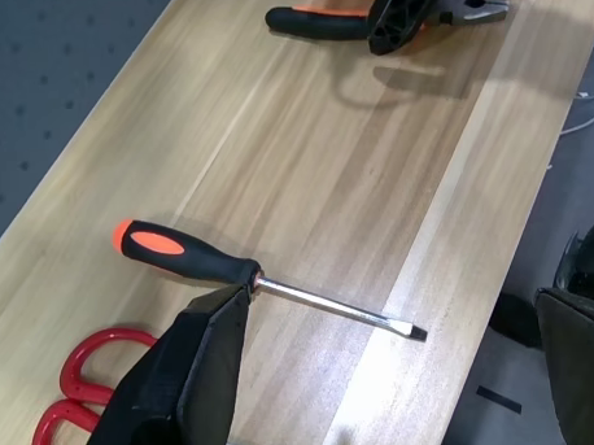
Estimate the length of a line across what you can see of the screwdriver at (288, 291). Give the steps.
True span ≈ 17.9 cm
Edges: (116, 231), (425, 339)
Span in the image = √((425 - 116)² + (339 - 231)²) = 327 px
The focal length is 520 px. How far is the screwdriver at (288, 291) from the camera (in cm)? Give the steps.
Distance from the camera = focal length · true span / span in the image = 520 · 17.9 / 327 = 28.5 cm
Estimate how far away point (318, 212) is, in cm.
29.9
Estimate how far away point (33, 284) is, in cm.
29.9
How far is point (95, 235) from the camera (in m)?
0.307
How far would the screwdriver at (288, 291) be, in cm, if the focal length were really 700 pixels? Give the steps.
Distance from the camera = focal length · true span / span in the image = 700 · 17.9 / 327 = 38.3 cm
